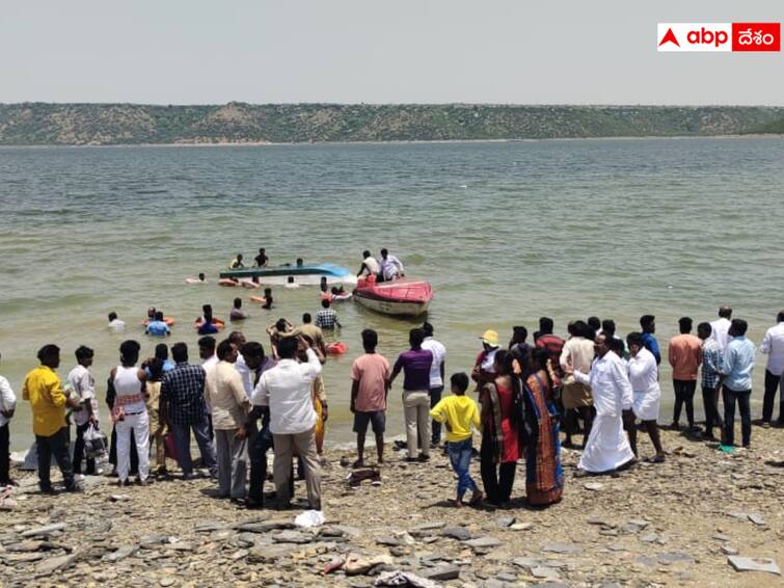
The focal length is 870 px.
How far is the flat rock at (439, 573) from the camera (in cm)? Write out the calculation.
Edges: (419, 574), (459, 568)
Actual span ≈ 33.5 cm
Apparent span = √((459 - 419)² + (574 - 568)²) = 40 px
Distance = focal length × actual span / apparent span = 870 × 33.5 / 40 = 728.6 cm
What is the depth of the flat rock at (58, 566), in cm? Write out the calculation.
Edges: (36, 573), (74, 556)
Actual span ≈ 36.6 cm
Apparent span = √((74 - 36)² + (573 - 556)²) = 42 px
Distance = focal length × actual span / apparent span = 870 × 36.6 / 42 = 758.1 cm
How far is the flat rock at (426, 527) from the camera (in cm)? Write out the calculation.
Edges: (408, 532), (445, 524)
Actual span ≈ 37.2 cm
Apparent span = √((445 - 408)² + (532 - 524)²) = 38 px
Distance = focal length × actual span / apparent span = 870 × 37.2 / 38 = 851.7 cm
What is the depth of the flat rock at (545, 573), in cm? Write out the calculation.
Edges: (530, 570), (560, 575)
Actual span ≈ 25.8 cm
Apparent span = √((560 - 530)² + (575 - 570)²) = 30 px
Distance = focal length × actual span / apparent span = 870 × 25.8 / 30 = 748.2 cm
